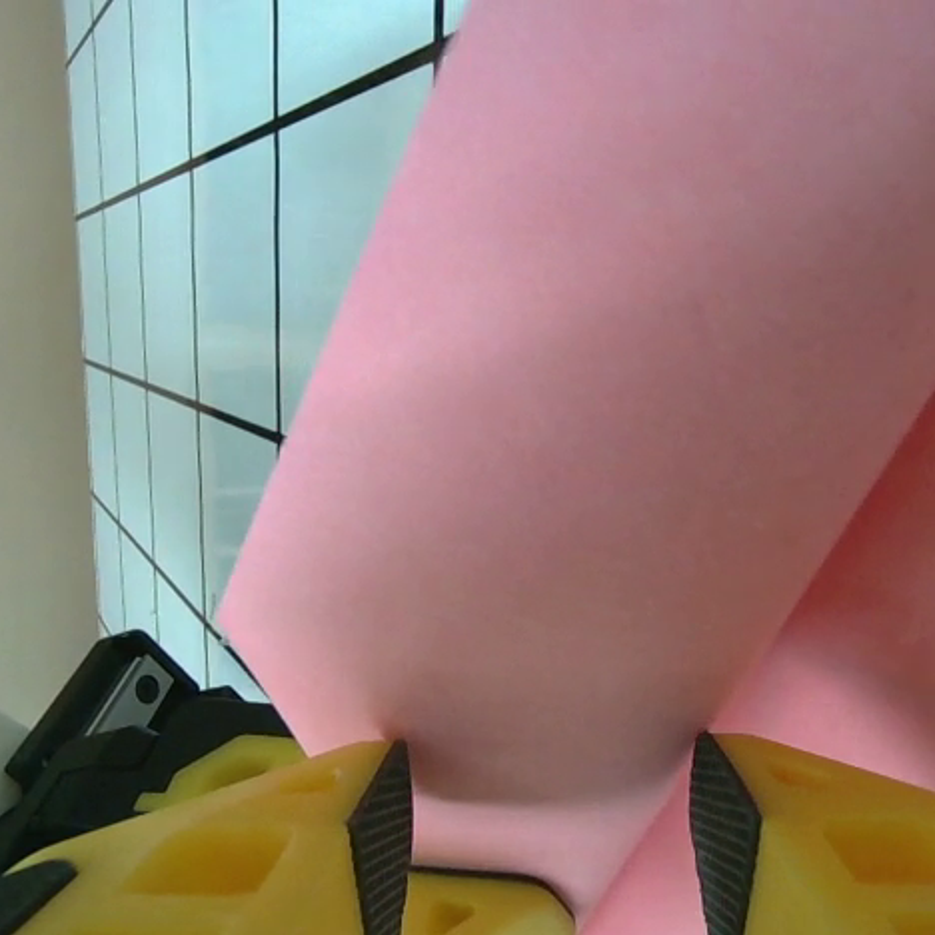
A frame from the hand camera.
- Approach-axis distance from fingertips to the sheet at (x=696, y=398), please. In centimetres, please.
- 0.6cm
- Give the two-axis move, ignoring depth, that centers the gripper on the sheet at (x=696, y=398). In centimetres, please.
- right: 1.4cm / up: 4.5cm
